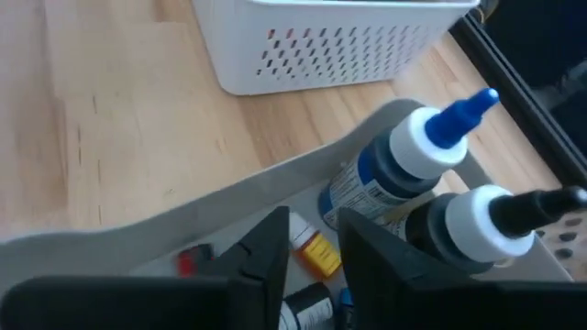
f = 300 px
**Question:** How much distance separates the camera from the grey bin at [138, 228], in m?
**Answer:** 0.115

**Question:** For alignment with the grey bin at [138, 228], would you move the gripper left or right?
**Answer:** left

